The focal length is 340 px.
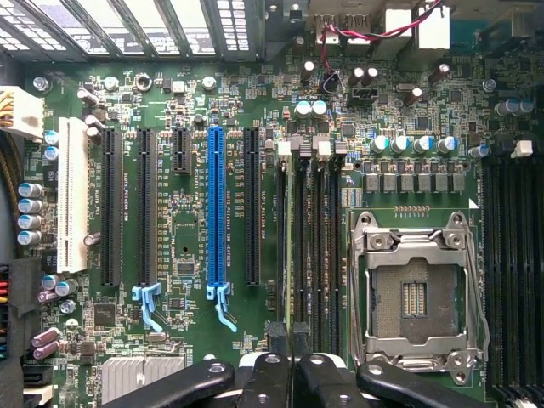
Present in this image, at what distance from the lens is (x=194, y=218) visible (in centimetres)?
19.8

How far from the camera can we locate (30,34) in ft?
0.56

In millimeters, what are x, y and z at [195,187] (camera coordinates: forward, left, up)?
(199, 45, 12)

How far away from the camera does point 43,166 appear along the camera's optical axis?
19.6 centimetres

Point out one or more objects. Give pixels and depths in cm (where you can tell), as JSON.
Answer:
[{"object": "ram", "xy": [289, 246]}, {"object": "CPU socket", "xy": [416, 293], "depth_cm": 19.8}]

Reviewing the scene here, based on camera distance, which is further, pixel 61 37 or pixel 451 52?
pixel 451 52

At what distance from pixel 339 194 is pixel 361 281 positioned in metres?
0.05

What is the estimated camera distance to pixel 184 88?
0.657 ft

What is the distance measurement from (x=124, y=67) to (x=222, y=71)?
0.06 meters

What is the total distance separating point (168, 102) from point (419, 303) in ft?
0.63

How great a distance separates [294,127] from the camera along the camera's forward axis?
0.660 feet

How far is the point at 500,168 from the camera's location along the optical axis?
19.9cm

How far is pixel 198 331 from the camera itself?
7.72 inches

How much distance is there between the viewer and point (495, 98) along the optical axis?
204 mm

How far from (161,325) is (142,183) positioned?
3.31 inches

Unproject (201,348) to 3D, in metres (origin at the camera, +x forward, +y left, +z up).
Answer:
(0.196, 0.041, -0.082)
